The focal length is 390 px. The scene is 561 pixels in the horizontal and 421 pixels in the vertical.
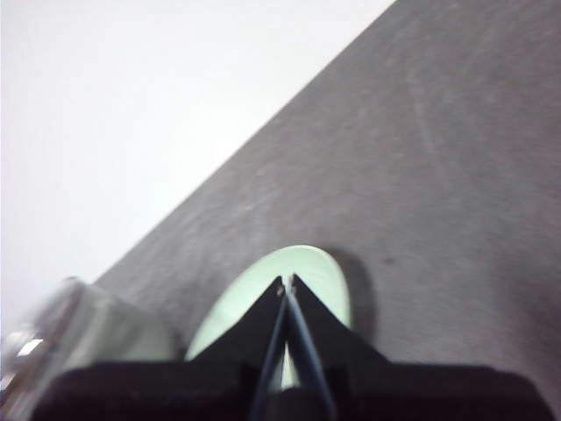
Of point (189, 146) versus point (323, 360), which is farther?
point (189, 146)

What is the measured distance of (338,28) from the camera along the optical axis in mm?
701

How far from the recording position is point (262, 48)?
2.366 feet

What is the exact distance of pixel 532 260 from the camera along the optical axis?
224mm

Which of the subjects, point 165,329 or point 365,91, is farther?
point 365,91

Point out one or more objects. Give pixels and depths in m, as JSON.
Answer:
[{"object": "plate", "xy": [320, 276], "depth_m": 0.338}]

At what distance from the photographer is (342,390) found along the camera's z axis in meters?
0.062

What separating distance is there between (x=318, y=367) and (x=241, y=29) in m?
0.721

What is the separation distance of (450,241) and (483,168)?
6.4 centimetres

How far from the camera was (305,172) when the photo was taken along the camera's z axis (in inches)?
20.23

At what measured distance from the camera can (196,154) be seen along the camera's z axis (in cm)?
84.1

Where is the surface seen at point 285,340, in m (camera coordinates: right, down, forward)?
(-0.001, 0.038, 0.115)

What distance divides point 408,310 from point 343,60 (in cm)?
52.8

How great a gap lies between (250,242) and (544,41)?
1.196ft

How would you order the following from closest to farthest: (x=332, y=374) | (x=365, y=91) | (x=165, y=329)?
(x=332, y=374) < (x=165, y=329) < (x=365, y=91)

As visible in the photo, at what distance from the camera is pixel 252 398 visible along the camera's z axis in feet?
0.231

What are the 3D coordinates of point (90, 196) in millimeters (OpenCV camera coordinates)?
(-446, -30, 900)

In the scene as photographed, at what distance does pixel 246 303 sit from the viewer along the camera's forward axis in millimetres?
399
